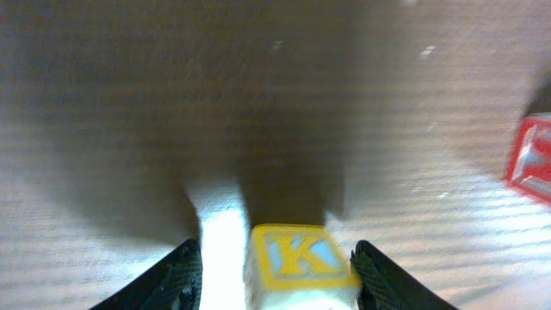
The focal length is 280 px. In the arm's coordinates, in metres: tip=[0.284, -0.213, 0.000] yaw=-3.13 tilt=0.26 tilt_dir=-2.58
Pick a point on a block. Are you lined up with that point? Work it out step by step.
Block: pixel (529, 170)
Going straight down, the gripper lands at: (274, 254)
Offset right in the image ≈ 0.100 m
Offset up in the image ≈ 0.024 m
Image right, in the arm's axes = (cos(yaw), sin(yaw)) = (cos(-3.13), sin(-3.13)) = (-1.000, -0.012)
Image up, in the arm's axes = (-sin(yaw), cos(yaw)) = (0.012, -1.000)
Move = offset right × image right + offset up × image up = 0.100 × (-1.000, -0.012) + 0.024 × (0.012, -1.000) = (-0.100, -0.025) m
Goal = tip + move = (0.284, -0.213) + (-0.100, -0.025) = (0.184, -0.238) m
Length of the move = √((-0.100)² + (-0.025)²) = 0.103 m
Lined up (within 0.02 m)? 0.103 ≥ 0.02, so no
